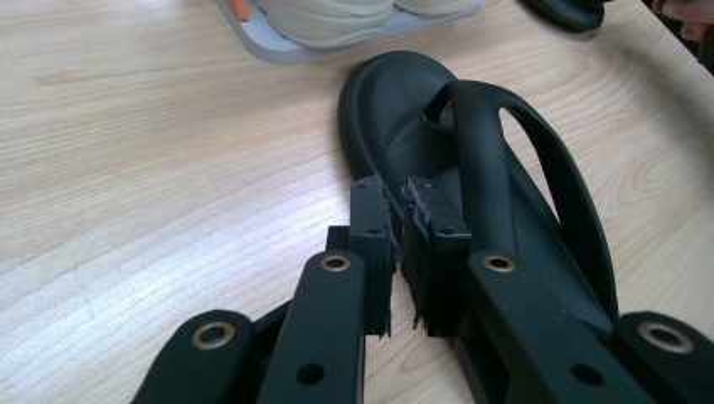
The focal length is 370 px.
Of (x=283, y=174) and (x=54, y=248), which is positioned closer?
(x=54, y=248)

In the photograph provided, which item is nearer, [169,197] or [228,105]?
[169,197]

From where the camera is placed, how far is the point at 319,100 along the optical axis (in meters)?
0.245

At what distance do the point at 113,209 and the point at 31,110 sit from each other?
7.0cm

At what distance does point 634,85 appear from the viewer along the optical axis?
0.382 meters

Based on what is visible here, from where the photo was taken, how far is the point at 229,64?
23.5 centimetres

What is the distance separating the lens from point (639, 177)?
31.7cm

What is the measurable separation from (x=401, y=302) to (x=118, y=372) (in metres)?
0.136

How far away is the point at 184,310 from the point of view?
0.554 feet

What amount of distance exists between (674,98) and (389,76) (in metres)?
0.357

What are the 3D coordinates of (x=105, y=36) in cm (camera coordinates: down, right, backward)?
(-9.9, -15.0, -21.6)

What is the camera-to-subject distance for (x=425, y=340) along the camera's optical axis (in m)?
0.198

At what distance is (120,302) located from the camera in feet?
0.533

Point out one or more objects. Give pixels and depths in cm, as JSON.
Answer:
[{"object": "flip-flop", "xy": [487, 177], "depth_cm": 18.2}]

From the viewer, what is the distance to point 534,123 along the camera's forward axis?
214 mm

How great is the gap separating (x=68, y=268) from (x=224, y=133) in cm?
10.1

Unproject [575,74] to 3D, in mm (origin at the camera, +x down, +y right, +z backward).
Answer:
(-125, 213, -355)

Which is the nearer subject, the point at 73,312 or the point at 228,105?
the point at 73,312
